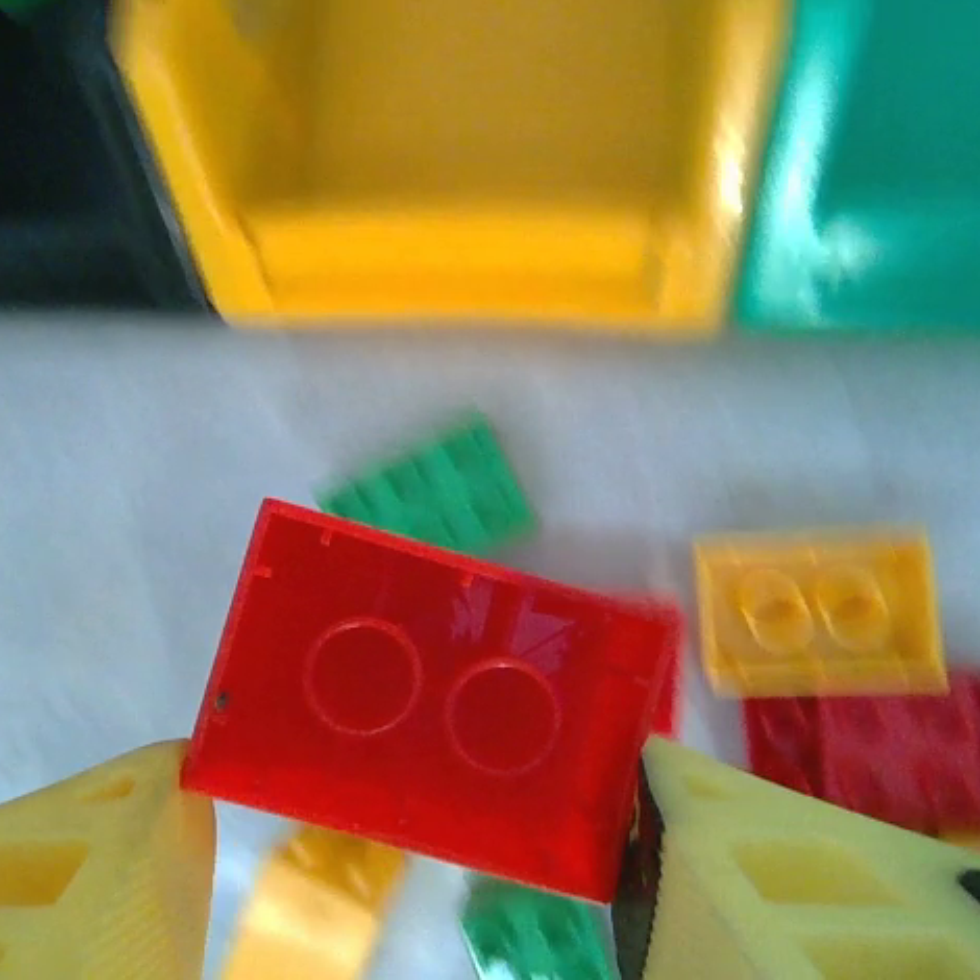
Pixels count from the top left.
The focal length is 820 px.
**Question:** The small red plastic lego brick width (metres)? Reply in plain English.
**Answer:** The estimated width of the small red plastic lego brick is 0.03 m.

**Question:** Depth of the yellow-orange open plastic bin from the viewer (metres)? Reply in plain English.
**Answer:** Relative to the camera, the yellow-orange open plastic bin sits at a depth of 0.18 m.

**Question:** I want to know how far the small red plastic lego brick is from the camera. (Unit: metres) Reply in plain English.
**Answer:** The camera is separated from the small red plastic lego brick by 0.09 m.

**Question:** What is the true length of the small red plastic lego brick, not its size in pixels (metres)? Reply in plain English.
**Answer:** In the real world, the longest dimension of the small red plastic lego brick is about 0.05 m.

